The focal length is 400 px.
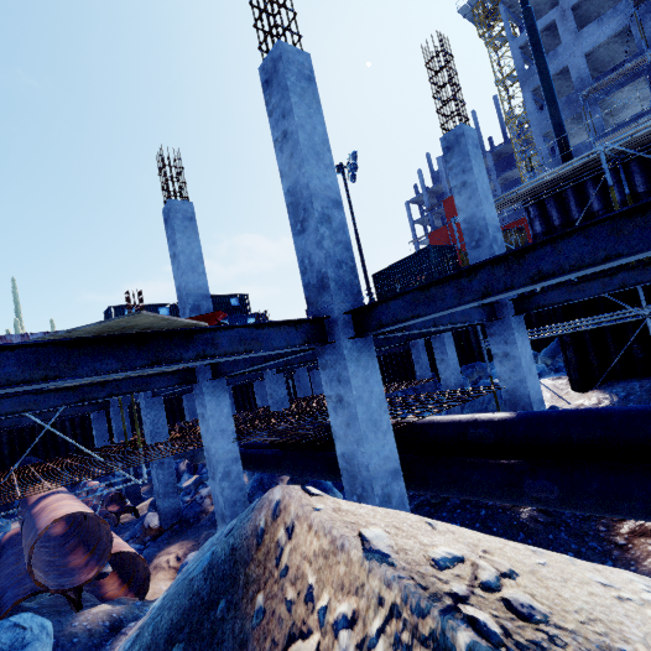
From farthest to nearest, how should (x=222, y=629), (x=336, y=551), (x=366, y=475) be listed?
(x=366, y=475) > (x=222, y=629) > (x=336, y=551)

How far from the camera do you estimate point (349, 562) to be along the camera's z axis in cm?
127

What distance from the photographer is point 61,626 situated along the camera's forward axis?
18.8 ft

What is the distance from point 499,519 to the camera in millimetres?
7204

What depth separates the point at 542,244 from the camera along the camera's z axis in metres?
3.69

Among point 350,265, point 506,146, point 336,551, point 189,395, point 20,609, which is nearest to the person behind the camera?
point 336,551

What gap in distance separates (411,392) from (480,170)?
1681 centimetres

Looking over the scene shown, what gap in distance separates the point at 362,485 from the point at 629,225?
4.13m

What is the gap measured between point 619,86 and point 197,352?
126 feet

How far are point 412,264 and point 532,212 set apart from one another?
580 inches

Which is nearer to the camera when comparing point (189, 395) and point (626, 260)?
point (626, 260)

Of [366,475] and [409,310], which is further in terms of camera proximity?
[366,475]

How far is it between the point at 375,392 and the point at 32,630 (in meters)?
5.14

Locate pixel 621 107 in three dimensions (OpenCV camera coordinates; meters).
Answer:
(24.11, -17.75, 33.48)

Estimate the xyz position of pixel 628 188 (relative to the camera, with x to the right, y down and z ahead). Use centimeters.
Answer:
(779, -351, 1051)

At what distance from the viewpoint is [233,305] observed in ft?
125

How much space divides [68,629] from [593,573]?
7.43 meters

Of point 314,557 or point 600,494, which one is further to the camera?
point 600,494

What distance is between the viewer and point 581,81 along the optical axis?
31723 millimetres

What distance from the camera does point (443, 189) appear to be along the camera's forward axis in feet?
223

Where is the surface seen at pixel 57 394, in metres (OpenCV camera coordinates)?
(-5.24, 1.35, 7.59)

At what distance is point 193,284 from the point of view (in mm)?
9600

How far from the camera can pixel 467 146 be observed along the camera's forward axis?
916cm
